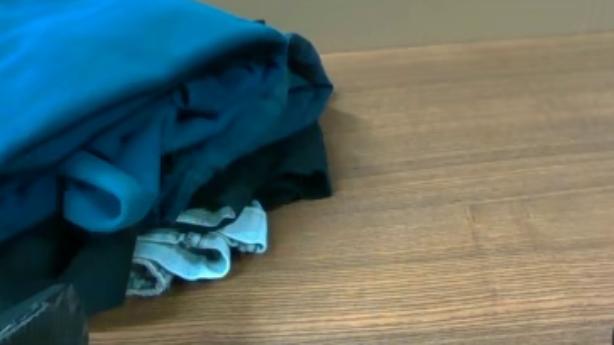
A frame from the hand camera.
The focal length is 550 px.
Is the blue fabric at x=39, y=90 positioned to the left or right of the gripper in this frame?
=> Left!
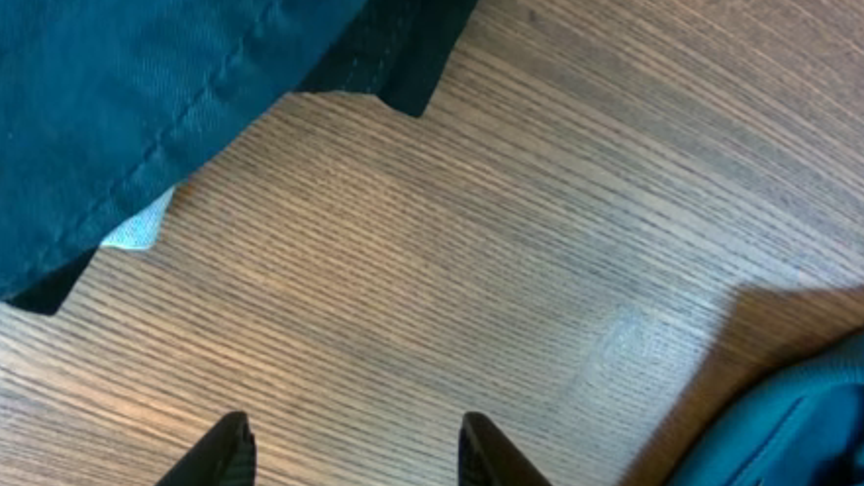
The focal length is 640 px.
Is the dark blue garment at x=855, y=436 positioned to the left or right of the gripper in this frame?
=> Right!
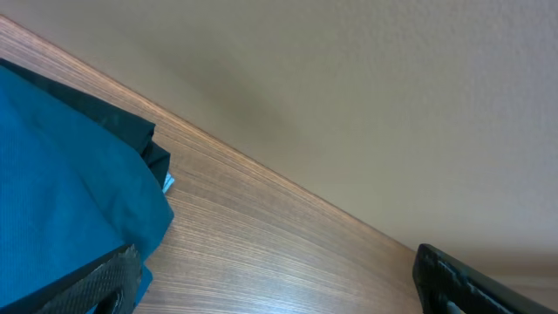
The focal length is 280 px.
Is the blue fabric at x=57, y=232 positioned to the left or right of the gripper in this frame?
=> Left!
